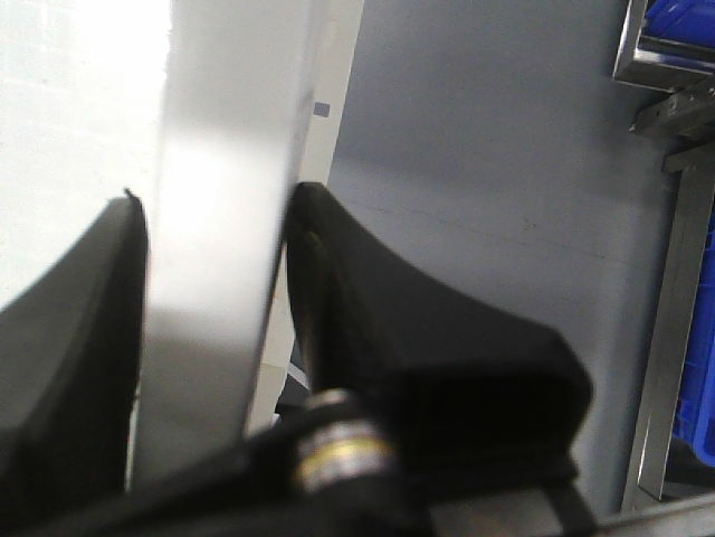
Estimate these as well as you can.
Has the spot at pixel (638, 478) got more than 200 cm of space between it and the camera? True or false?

False.

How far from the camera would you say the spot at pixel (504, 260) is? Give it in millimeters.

Approximately 989 mm.

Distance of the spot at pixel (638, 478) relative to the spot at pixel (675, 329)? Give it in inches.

Approximately 11.4 in.

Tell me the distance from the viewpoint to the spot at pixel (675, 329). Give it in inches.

Approximately 39.7 in.

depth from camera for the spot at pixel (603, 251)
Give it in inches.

Approximately 38.0 in.

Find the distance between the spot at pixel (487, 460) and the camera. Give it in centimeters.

Approximately 6.3 cm.

